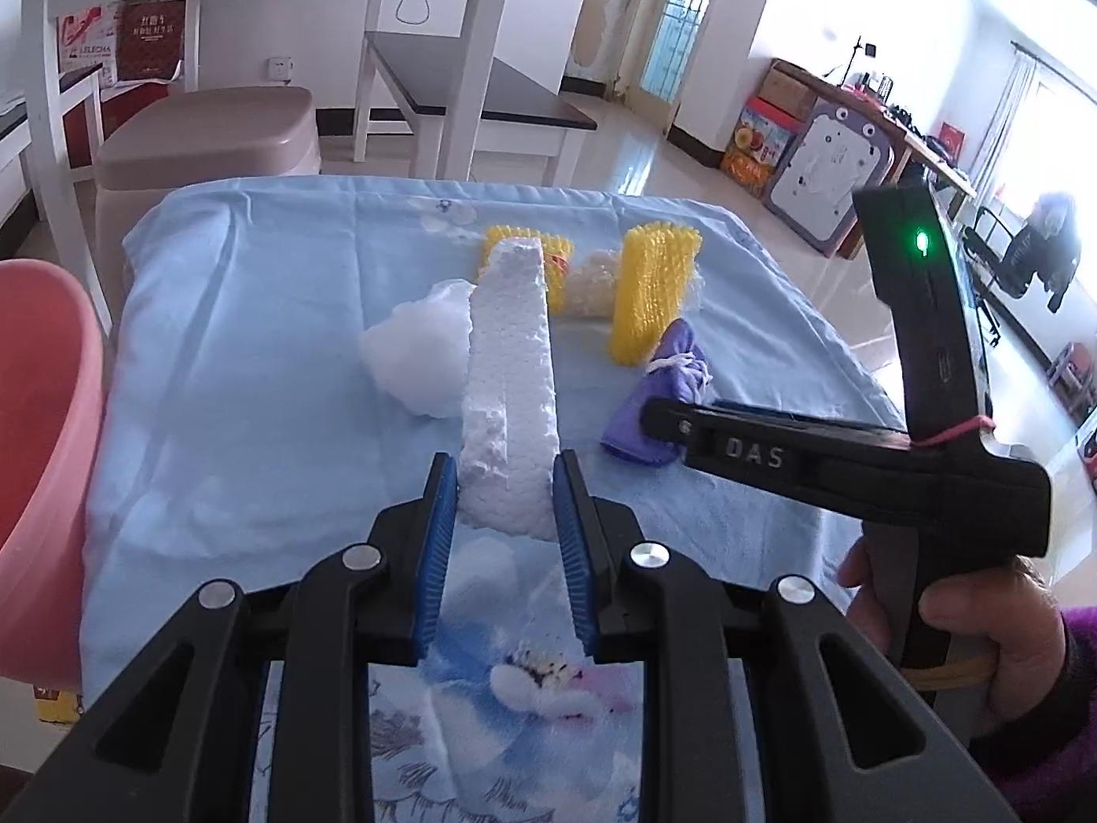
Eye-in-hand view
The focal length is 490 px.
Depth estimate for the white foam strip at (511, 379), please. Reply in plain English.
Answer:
About 14.5 cm from the camera.
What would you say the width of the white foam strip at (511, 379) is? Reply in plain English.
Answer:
My estimate is 2.7 cm.
